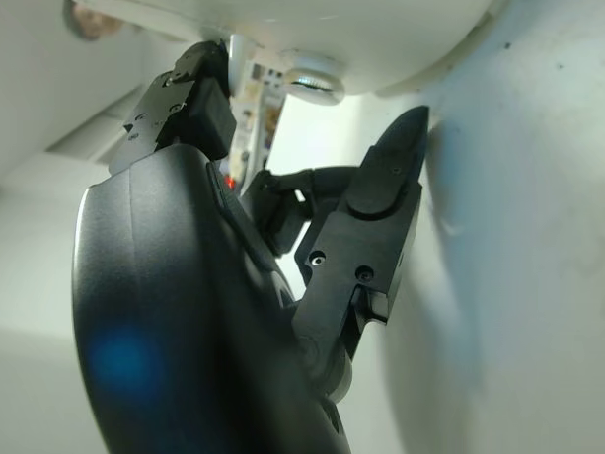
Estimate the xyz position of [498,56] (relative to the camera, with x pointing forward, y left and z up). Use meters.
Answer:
(0.079, -0.053, 0.046)

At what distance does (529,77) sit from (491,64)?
0.015m

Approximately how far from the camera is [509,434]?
6.7cm

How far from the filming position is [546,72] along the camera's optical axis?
66 mm

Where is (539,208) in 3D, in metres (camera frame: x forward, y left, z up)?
(0.065, -0.053, 0.004)

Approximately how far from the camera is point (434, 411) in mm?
90

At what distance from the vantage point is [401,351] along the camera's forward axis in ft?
0.357

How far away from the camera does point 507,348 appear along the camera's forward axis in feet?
0.228

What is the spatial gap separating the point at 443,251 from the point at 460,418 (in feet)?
0.152

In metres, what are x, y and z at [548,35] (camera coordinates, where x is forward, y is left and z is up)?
(0.066, -0.057, 0.045)

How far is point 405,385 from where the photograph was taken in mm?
105

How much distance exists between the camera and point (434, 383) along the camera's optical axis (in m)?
0.091

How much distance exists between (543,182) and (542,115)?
15 mm

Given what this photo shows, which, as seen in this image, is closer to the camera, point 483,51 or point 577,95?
point 577,95

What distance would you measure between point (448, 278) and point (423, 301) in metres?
0.014

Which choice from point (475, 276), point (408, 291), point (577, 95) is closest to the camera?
point (577, 95)

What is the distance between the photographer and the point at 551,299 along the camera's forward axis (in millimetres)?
61

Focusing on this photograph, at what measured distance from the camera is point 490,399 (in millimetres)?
73

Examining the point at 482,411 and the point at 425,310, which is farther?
the point at 425,310

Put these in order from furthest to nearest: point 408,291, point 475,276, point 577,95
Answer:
1. point 408,291
2. point 475,276
3. point 577,95

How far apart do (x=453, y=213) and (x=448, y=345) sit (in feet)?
0.129

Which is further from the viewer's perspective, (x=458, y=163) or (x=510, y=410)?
(x=458, y=163)

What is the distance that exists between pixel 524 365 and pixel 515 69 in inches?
2.82
